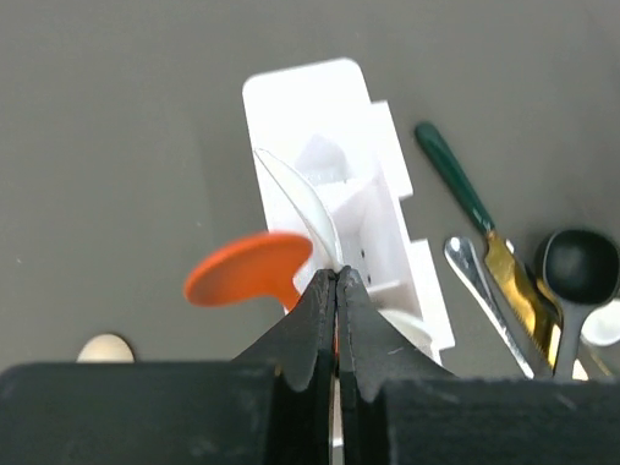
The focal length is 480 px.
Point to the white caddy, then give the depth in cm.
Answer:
(329, 119), 20.0 cm

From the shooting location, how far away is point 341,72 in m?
0.203

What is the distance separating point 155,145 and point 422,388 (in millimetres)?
309

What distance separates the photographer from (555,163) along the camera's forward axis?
301 mm

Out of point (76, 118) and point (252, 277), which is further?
point (76, 118)

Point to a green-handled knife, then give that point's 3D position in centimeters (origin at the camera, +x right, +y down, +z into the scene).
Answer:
[460,186], at (9.3, -2.8, 29.1)

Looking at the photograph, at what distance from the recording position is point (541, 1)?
0.329m

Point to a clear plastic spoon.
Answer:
(298, 197)

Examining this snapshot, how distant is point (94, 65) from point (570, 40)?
1.087 feet

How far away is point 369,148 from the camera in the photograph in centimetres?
19.7

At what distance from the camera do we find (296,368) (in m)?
0.076

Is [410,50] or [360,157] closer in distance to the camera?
[360,157]

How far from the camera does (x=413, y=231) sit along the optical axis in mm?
294

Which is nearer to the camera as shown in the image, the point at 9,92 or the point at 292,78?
the point at 292,78

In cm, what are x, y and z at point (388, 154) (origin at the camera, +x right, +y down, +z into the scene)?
(3.2, -3.2, 19.4)

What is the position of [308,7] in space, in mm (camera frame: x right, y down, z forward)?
(-1, -160, 334)

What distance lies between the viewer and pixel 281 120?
0.202 metres

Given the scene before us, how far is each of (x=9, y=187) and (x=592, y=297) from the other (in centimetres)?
36.0

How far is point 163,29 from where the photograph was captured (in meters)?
0.335

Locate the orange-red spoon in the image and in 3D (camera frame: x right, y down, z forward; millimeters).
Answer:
(247,268), at (-19, 11, 147)

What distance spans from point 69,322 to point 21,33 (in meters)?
0.207
